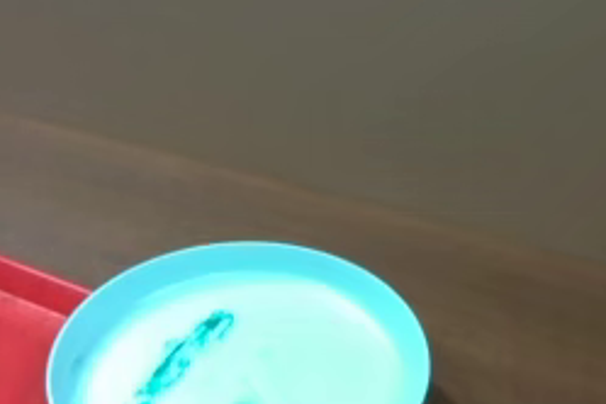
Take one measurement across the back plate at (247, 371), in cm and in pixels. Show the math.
Physical size ≈ 18.4 cm
Edges: (47, 378), (429, 378)
Size in pixels = 429 - 47 = 382 px
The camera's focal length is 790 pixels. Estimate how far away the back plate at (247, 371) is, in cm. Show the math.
Distance from the camera = focal length * physical size / size in pixels = 790 * 18.4 / 382 = 38.1 cm
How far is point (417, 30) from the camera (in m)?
0.605
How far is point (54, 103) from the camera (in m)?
0.745
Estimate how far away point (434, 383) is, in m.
0.448
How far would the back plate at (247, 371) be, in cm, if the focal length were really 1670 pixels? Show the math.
Distance from the camera = focal length * physical size / size in pixels = 1670 * 18.4 / 382 = 80.4 cm
